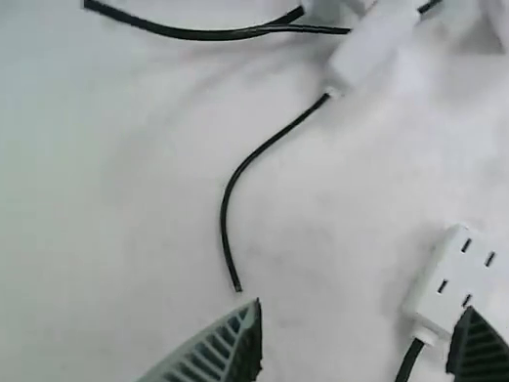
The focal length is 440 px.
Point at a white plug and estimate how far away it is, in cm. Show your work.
Pixel: (455, 280)
Edge pixels: (422, 339), (483, 239)
Size in pixels = sqrt((483 - 422)^2 + (339 - 239)^2) = 117 px
Physical size ≈ 5.3 cm
Distance from the camera = focal length * physical size / size in pixels = 440 * 5.3 / 117 = 19.9 cm
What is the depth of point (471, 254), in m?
0.200
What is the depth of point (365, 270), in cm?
20.8
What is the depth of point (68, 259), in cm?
22.4
